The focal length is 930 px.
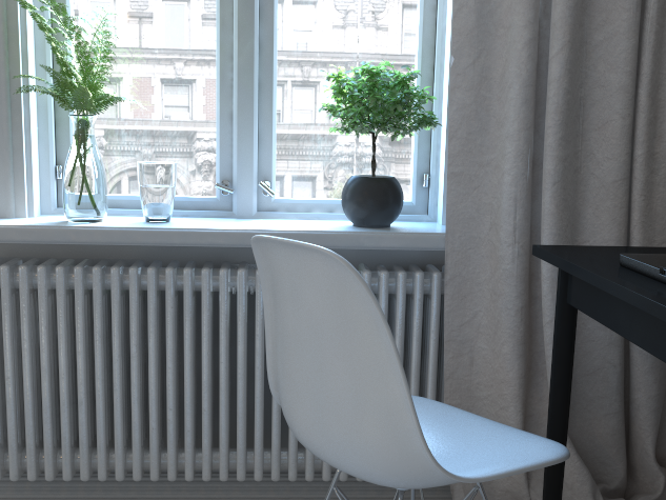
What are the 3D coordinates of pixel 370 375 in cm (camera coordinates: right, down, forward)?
(6, 19, 142)

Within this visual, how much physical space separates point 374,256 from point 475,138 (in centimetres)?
43

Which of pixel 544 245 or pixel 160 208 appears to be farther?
pixel 160 208

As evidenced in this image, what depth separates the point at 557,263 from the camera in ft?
5.95

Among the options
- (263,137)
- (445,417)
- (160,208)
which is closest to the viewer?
(445,417)

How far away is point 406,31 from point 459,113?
404 millimetres

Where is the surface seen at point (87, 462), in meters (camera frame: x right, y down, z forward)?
(-0.61, 0.53, 2.30)

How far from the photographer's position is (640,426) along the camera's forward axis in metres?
2.20

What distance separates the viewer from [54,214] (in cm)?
243

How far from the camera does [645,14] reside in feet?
6.98

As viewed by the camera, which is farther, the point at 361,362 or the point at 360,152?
the point at 360,152

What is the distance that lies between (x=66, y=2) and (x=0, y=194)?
51 cm

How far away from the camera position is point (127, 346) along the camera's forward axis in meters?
2.38

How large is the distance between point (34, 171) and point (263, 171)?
58cm

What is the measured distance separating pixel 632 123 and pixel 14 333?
61.1 inches

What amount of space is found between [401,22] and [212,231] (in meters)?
0.76

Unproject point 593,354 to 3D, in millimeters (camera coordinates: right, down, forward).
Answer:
(618, 247, 2196)

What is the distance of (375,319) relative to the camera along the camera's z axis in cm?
139

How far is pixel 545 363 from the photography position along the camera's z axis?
7.36 feet

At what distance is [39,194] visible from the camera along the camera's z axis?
7.90ft

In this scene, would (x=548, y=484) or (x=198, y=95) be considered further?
(x=198, y=95)

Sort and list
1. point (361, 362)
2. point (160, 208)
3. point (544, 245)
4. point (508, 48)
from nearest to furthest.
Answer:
point (361, 362) < point (544, 245) < point (508, 48) < point (160, 208)

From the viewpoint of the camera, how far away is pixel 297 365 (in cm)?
154
